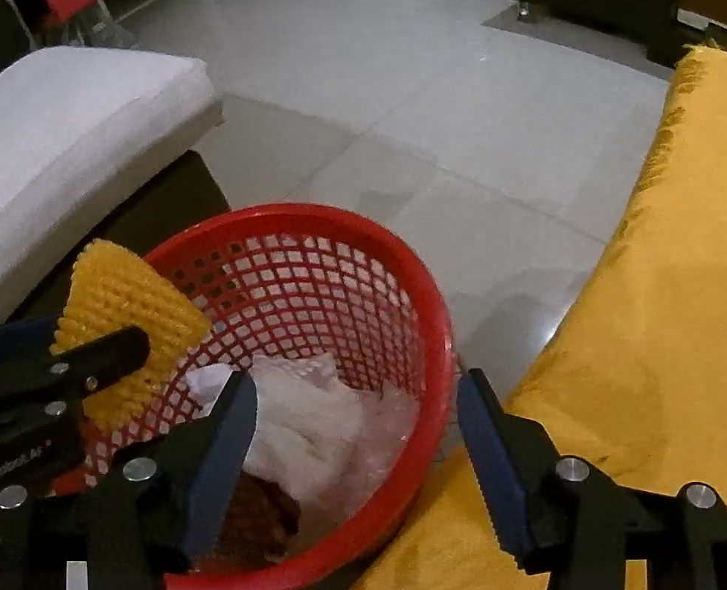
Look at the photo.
> From this vantage point, how far off is the point at (22, 397) in cm?
11.0 cm
> From this vantage point, how far off is the point at (447, 97) in cm?
99.8 cm
> From this vantage point, how far off is the point at (574, 392) in cm?
17.0 cm
